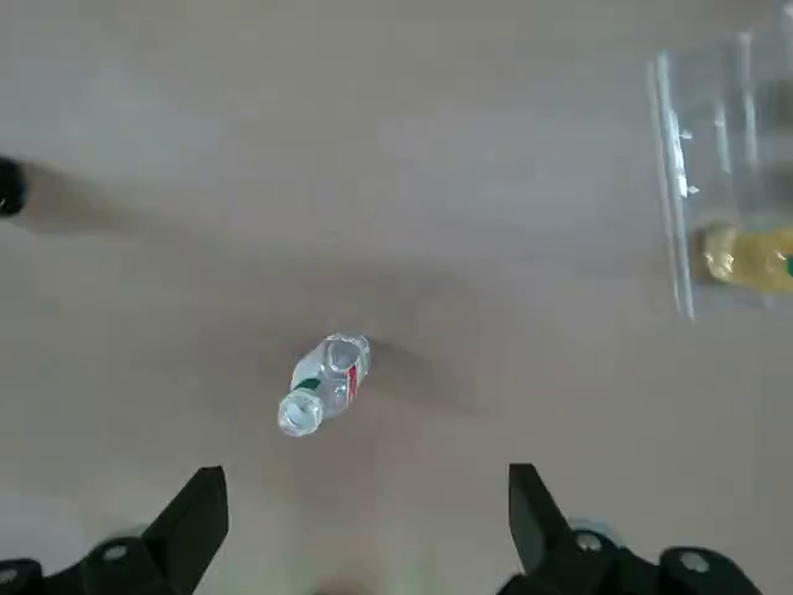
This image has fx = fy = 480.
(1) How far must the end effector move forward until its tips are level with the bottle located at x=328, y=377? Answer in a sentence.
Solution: Depth-wise, along the approach, the bottle located at x=328, y=377 lies in front of the fingers by 0.320 m.
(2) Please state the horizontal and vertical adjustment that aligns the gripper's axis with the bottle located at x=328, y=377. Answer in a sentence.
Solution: To center the bottle located at x=328, y=377 on the tool axis, the gripper moves 0.062 m to the left and 0.061 m down.
